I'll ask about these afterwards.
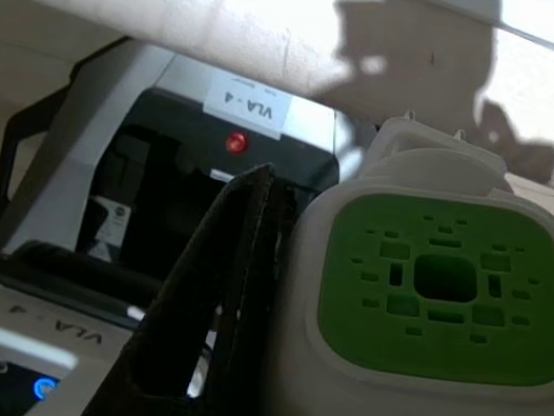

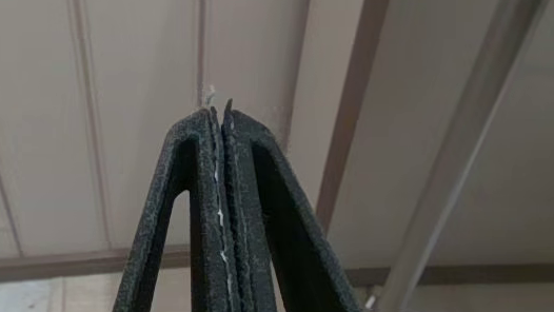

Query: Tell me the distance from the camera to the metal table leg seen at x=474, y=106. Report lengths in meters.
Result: About 0.497 m
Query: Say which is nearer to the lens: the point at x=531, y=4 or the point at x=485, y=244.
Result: The point at x=531, y=4
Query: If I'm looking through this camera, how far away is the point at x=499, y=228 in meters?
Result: About 1.147 m
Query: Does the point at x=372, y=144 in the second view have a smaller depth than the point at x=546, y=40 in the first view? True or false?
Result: False
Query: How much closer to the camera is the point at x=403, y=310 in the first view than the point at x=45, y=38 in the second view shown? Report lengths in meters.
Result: 0.608 m
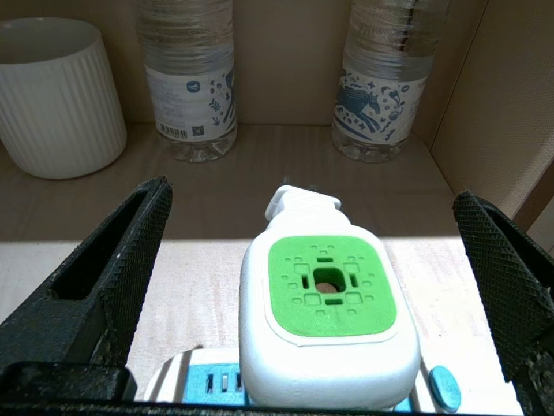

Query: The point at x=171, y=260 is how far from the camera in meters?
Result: About 0.256 m
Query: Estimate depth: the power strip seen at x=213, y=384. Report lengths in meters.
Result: About 0.155 m
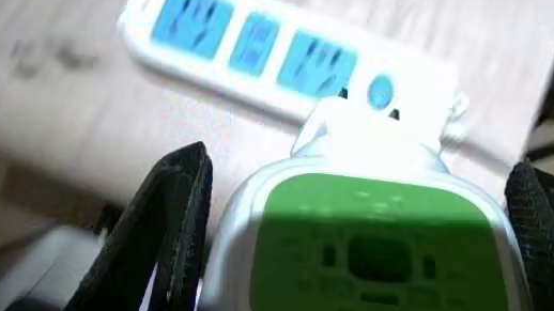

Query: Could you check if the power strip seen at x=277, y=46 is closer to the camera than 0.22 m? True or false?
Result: False
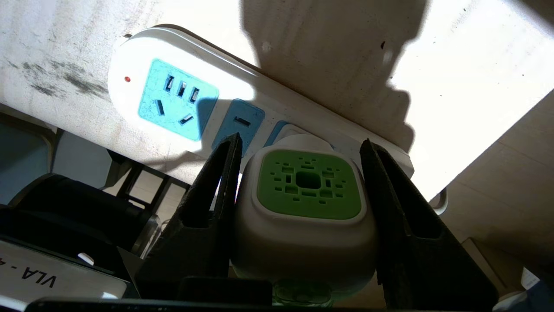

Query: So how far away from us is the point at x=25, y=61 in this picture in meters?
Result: About 0.173 m
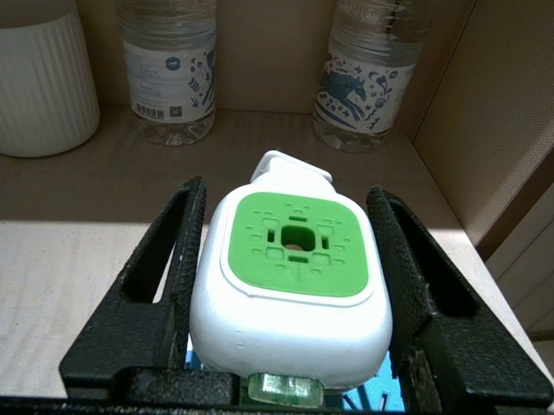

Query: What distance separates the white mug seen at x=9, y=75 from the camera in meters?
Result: About 0.242 m
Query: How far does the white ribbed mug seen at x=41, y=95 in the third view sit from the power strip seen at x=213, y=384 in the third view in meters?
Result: About 0.235 m
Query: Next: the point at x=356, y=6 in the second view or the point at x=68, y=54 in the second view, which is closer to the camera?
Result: The point at x=356, y=6 in the second view
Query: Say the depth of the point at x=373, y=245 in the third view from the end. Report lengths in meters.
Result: About 0.090 m
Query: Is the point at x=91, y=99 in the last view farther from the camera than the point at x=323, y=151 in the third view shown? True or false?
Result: False
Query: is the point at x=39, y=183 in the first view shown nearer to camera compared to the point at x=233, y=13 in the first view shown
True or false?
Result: False
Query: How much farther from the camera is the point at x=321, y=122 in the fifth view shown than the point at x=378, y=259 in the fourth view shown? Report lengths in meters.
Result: 0.073 m
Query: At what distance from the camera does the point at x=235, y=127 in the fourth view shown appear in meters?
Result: About 0.361 m
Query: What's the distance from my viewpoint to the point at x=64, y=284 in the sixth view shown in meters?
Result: About 0.210 m
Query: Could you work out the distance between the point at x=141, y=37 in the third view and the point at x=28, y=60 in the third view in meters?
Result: About 0.111 m
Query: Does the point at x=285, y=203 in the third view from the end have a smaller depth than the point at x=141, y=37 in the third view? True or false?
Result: True
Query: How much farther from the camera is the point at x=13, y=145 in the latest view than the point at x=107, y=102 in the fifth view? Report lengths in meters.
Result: 0.089 m
